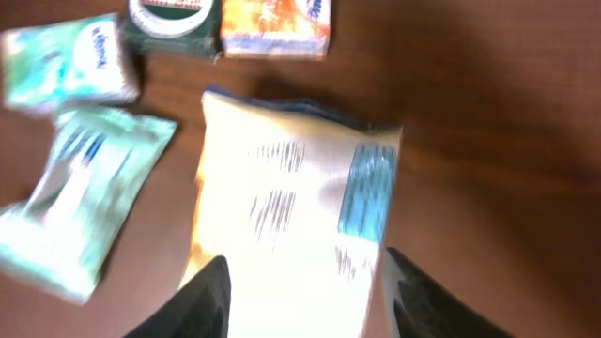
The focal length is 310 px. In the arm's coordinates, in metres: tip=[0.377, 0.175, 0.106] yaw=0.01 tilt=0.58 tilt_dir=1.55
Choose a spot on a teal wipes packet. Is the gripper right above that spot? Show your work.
Teal wipes packet: pixel (59, 226)
Where the gripper would land: (294, 243)
Gap right in the picture ≈ -0.137 m
Gap up in the picture ≈ 0.011 m
Picture right, in the arm's axes = (cos(yaw), sin(yaw)) = (cos(0.01), sin(0.01)) = (1.000, 0.010)
Picture up, in the arm's axes = (-sin(yaw), cos(yaw)) = (-0.010, 1.000)
Move = gap right * picture right + gap up * picture up = -0.137 * (1.000, 0.010) + 0.011 * (-0.010, 1.000) = (-0.137, 0.010) m
New position = tip + move = (0.377, 0.175) + (-0.137, 0.010) = (0.240, 0.185) m
Distance to move = sqrt((-0.137)^2 + 0.010^2) = 0.137 m
Lined up (within 0.02 m)? 0.137 >= 0.02, so no
